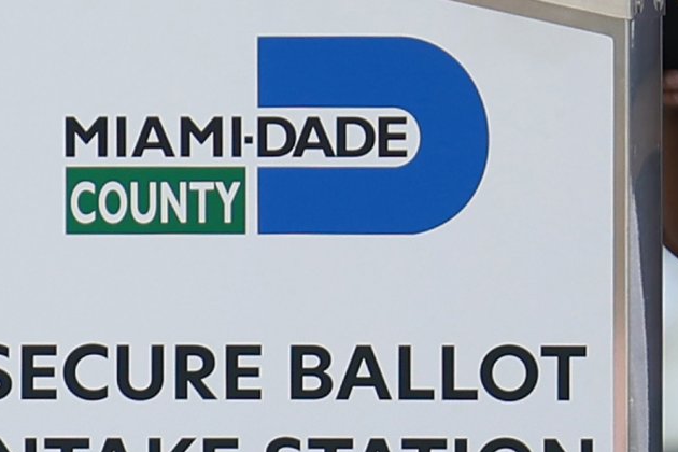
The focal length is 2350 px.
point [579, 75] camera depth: 2.4 metres
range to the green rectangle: 2.4 metres
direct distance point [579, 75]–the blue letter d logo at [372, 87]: 0.2 metres
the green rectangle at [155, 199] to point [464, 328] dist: 0.3 metres
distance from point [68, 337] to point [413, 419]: 0.4 metres
